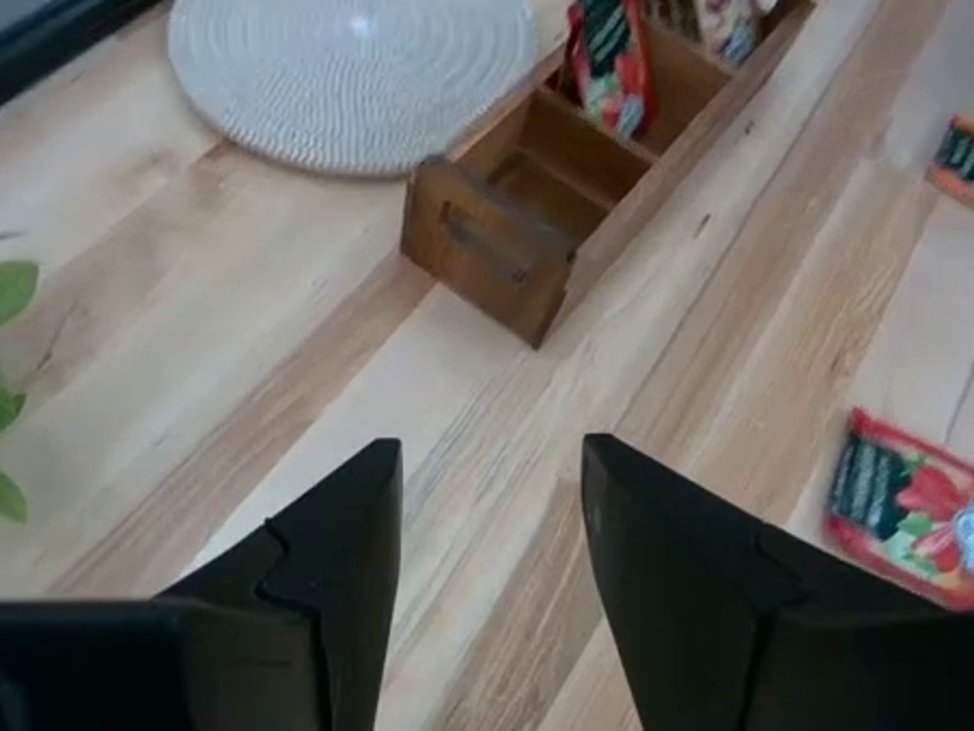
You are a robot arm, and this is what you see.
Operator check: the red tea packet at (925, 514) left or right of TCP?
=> right
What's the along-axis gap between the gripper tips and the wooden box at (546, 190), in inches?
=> 9.5 inches
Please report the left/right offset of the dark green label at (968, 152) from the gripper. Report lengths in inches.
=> right: 11.2 inches
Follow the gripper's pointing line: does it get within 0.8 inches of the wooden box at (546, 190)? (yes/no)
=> no
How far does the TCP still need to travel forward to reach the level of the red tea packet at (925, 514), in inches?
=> 5.8 inches
